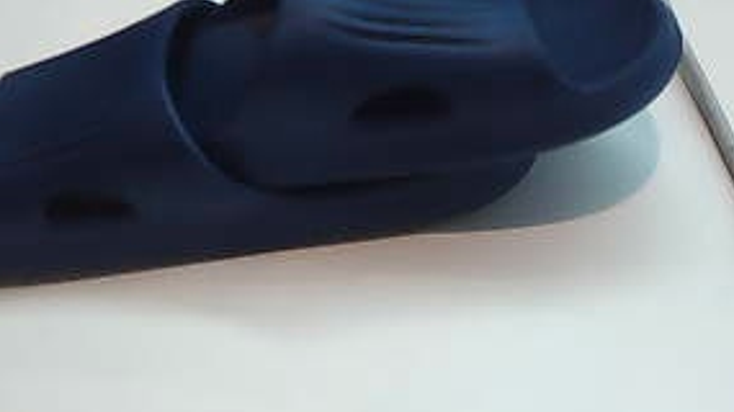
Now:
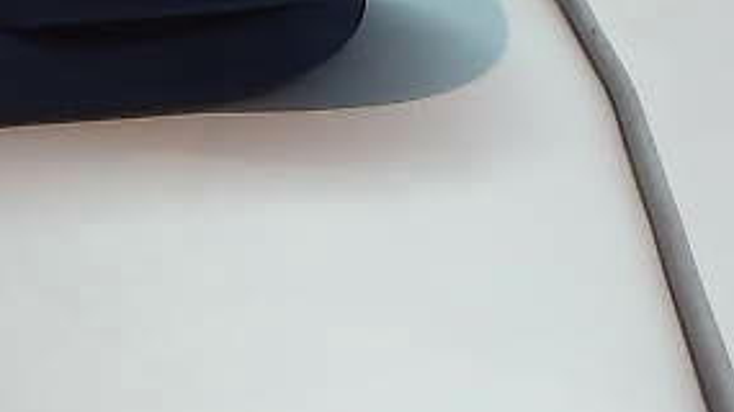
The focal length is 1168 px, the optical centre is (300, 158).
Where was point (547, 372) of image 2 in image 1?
out of view
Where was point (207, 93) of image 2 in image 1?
[419, 220]
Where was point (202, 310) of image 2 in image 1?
out of view
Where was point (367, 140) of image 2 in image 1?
[548, 257]
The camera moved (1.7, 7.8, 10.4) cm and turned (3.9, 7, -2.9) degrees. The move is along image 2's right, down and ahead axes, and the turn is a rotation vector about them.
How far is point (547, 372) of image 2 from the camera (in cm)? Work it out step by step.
Match in image 1: out of view, so can't triangulate
Depth: about 27.5 cm
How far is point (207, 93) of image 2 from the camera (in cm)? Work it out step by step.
Match in image 1: (419, 220)
Lens distortion: small
With the camera's turn undone = (419, 220) rotated by (-3.9, -7, 2.9) degrees = (271, 302)
Shift in y = 302 - 93 = 209 px
Pixels from centre = 302 - 158 = 144 px
Depth = (focal length * move down - pixels from centre * move ahead) / shift = (1168 * 7.8 - 144 * 10.4) / 209 = (9110.4 - 1497.6) / 209 = 7612.8 / 209 = 36.4 cm
